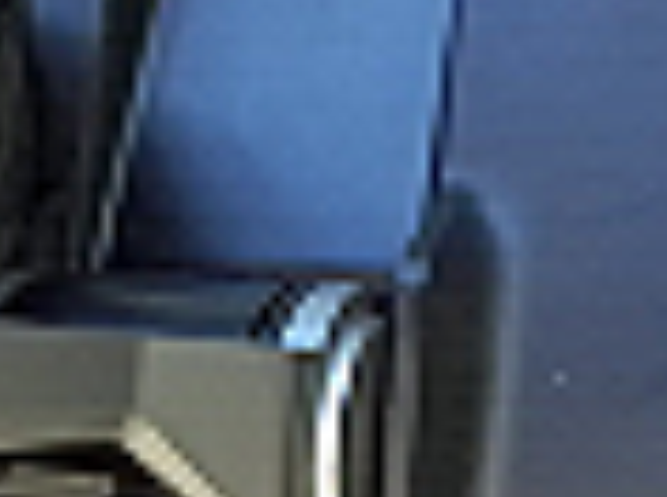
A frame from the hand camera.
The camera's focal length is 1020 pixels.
**Question:** Can you tell how far the surface at x=536, y=208 is from the camera (cm)?
**Answer:** about 42.4 cm

**Question:** Checking: how far is the surface at x=525, y=220 from my camera right now (cm)?
**Answer:** about 42.5 cm

**Question:** Is the surface at x=50, y=186 located more distant from the camera compared to the surface at x=491, y=412? Answer yes or no.
**Answer:** yes

**Question:** The surface at x=661, y=16 or the surface at x=299, y=389: which one is farther away from the camera?
**Answer:** the surface at x=661, y=16

**Question:** Compute the depth of the surface at x=627, y=468 in camera coordinates. (Unit: cm)
**Answer:** about 38.9 cm

